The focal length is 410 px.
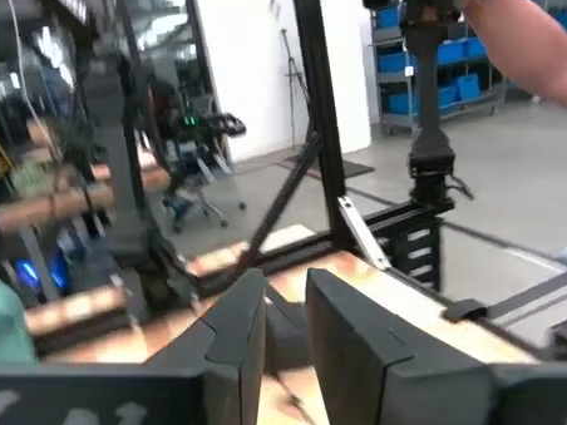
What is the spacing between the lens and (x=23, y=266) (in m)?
2.271

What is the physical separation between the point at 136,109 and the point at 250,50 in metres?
4.732

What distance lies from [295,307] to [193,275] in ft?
0.841

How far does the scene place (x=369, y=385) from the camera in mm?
64

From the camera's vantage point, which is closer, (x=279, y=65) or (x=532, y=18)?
(x=532, y=18)

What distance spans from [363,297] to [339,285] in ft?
0.033

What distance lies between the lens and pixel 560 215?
2.932m

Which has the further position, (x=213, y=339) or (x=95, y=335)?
(x=95, y=335)

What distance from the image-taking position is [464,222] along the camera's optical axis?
10.091ft

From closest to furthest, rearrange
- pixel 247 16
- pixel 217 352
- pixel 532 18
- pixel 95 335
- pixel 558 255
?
pixel 217 352 < pixel 532 18 < pixel 95 335 < pixel 558 255 < pixel 247 16

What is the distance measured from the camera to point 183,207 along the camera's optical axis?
3635mm

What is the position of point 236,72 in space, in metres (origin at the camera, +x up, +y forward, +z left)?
(1.730, 4.986, 0.589)

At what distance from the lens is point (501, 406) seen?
0.037 m

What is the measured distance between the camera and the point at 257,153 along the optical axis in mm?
5340

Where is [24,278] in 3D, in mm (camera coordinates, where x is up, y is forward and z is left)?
(-391, 2257, 1525)

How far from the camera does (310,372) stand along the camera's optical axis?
0.522 metres

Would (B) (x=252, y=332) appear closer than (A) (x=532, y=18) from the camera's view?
Yes

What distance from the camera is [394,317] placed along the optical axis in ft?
0.249

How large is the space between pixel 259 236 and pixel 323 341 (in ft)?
2.211

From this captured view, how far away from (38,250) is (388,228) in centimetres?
161.6

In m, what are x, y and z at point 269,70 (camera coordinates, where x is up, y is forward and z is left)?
(1.794, 5.158, 0.194)

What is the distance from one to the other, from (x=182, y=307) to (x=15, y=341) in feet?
0.857

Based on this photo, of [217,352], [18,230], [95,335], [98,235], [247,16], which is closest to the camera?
[217,352]
